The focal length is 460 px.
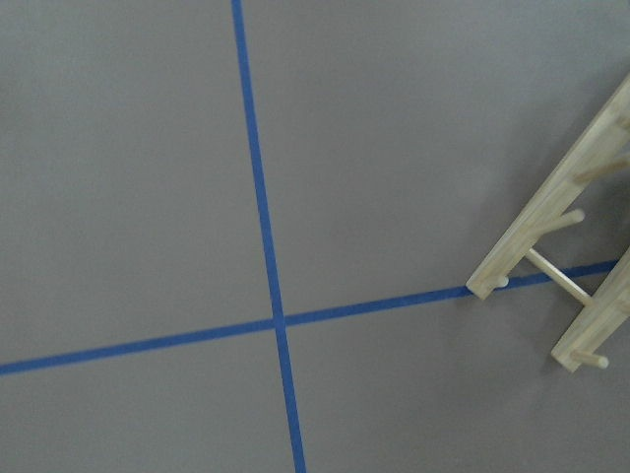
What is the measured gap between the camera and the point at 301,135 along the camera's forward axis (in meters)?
0.46

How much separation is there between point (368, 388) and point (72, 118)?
39.5 cm

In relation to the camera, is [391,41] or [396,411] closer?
[396,411]

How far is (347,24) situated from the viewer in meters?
0.47

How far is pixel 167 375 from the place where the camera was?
1.421 ft

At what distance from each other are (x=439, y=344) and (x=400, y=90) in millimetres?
253

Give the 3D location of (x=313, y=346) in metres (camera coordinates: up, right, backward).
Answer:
(-0.103, -0.001, -0.435)

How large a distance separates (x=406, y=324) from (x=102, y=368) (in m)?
0.29

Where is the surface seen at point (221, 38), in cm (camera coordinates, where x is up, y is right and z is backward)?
(20.3, -9.5, -46.5)

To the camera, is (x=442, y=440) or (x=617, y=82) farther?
(x=617, y=82)

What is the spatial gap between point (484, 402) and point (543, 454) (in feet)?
0.23

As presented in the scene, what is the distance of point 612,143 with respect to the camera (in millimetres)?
410

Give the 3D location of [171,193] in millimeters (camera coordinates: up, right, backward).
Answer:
(44, -141, -451)

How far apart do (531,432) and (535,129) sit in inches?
11.44

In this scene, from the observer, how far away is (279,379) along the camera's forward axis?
43.2 centimetres

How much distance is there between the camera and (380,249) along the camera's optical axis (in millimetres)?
443

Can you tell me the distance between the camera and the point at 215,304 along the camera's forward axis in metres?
0.44

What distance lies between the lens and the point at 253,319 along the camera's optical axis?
43.8 centimetres

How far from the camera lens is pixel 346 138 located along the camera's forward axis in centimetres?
45.5

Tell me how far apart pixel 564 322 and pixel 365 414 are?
0.21m
